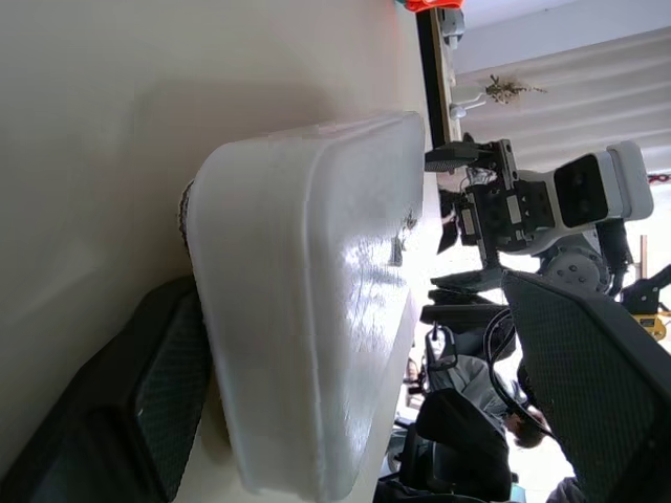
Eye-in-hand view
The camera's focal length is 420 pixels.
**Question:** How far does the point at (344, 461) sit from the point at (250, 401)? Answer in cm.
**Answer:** 2.3 cm

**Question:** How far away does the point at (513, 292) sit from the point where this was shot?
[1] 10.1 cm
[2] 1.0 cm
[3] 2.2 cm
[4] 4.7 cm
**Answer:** 1

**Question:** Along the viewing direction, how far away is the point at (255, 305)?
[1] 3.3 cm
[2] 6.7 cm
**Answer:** 2

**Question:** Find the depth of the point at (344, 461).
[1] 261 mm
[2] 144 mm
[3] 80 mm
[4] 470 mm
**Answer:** 3

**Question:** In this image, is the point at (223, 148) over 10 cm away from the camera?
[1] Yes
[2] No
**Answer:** 2

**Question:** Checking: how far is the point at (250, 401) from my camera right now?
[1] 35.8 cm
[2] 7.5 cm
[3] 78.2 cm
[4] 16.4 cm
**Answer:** 2

